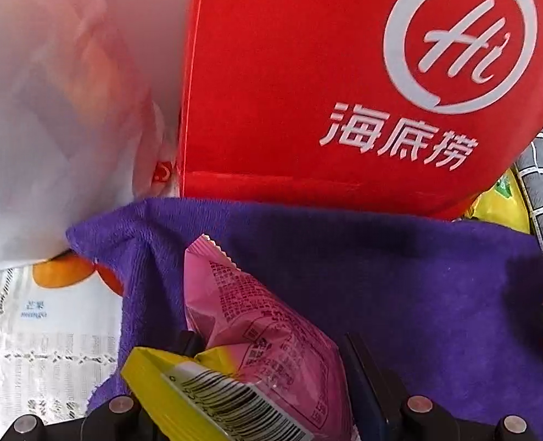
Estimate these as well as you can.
<question>Using depth, how far is point [283, 199] from point [363, 158]?</question>
<answer>Roughly 0.050 m in a straight line.</answer>
<question>Which is nearer to the camera, would you say: point [283, 199] or point [329, 349]?</question>
<answer>Point [329, 349] is in front.</answer>
<question>need distance point [286, 38] to point [329, 349]</question>
<answer>Roughly 0.109 m in a straight line.</answer>
<question>How far does point [363, 158] lie from the point of view of this shot?</question>
<answer>I'd estimate 0.174 m.</answer>
<question>Given point [538, 206] and point [178, 3], return the one closer to the camera.</question>
<answer>It looks like point [178, 3] is nearer.</answer>
<question>Could you estimate how far point [286, 38] is from the camera?</question>
<answer>The depth is 0.113 m.</answer>
<question>For this image, determine the depth of point [379, 18].</question>
<answer>Maybe 0.107 m.</answer>
<question>Estimate how far point [538, 206] lies from point [178, 3] in the physical scene.</question>
<answer>They're about 0.336 m apart.</answer>
